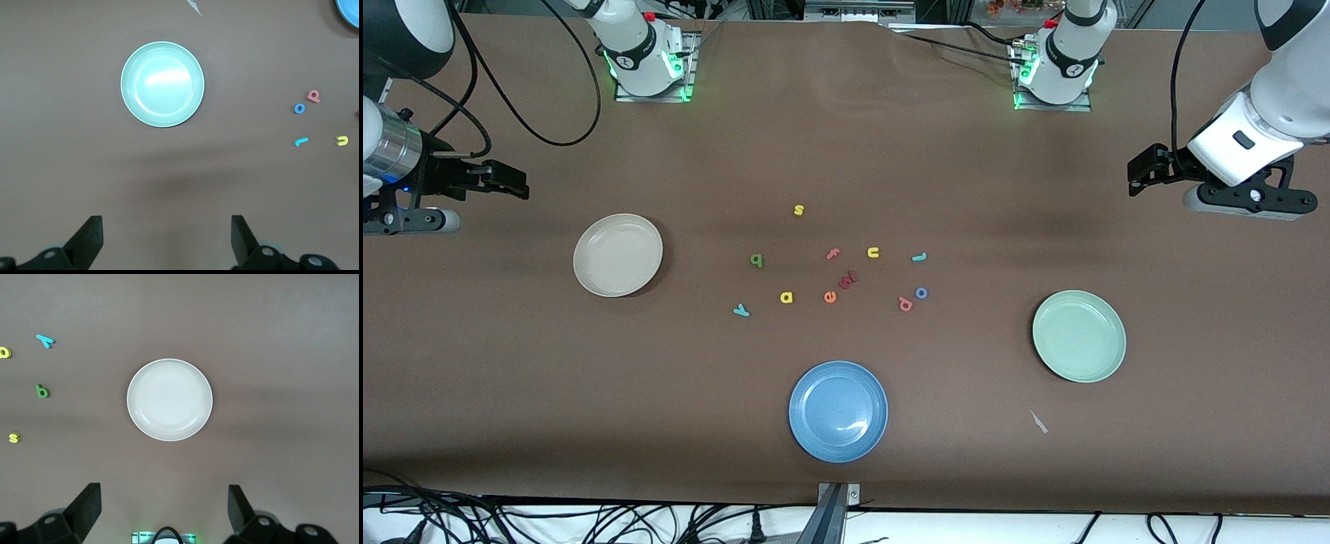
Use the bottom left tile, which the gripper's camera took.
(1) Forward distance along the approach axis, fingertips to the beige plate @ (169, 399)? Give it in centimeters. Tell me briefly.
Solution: 36.4 cm from the fingertips.
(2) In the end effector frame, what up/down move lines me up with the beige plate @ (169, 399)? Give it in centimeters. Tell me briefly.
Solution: Nudge it 4.2 cm up.
